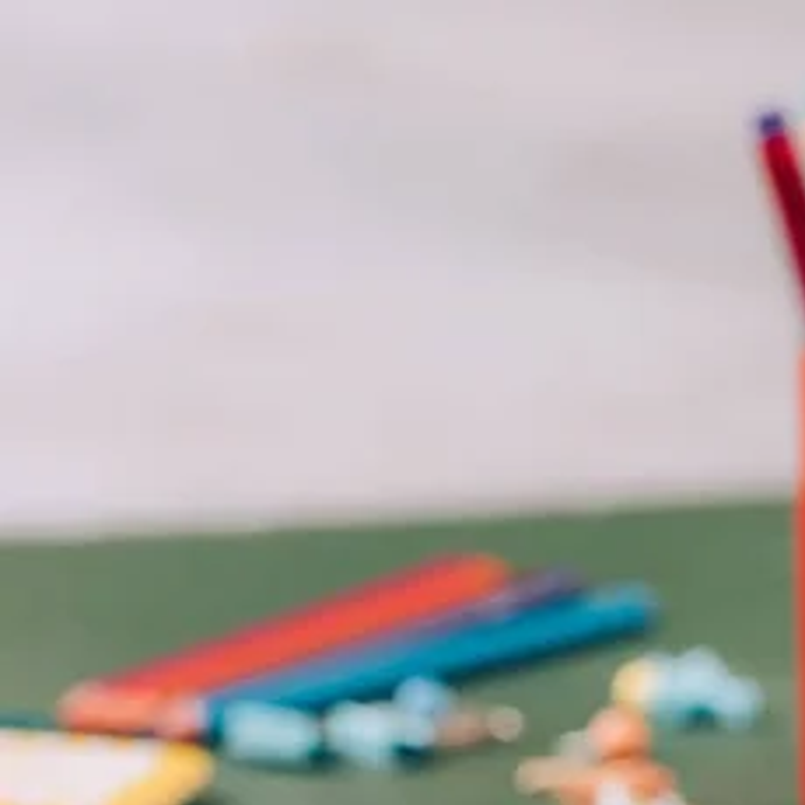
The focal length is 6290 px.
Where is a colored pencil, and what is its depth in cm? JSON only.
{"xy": [453, 652], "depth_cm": 143.9}
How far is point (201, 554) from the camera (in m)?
1.541
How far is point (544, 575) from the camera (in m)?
1.501
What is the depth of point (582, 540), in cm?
155.7
